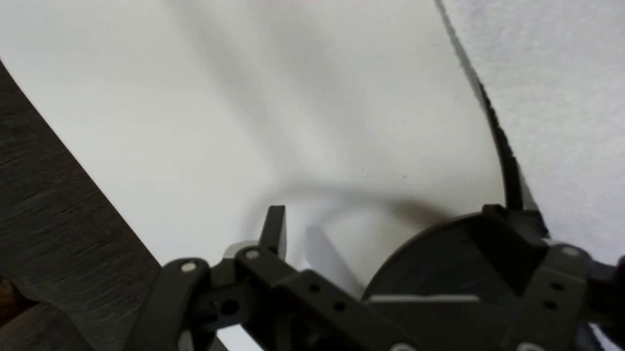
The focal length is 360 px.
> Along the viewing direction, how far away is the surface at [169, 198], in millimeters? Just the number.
195
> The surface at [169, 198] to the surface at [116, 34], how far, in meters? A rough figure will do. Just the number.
0.08
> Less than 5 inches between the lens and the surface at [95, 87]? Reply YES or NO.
NO
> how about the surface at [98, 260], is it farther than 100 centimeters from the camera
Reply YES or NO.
NO
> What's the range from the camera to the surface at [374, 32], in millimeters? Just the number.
153
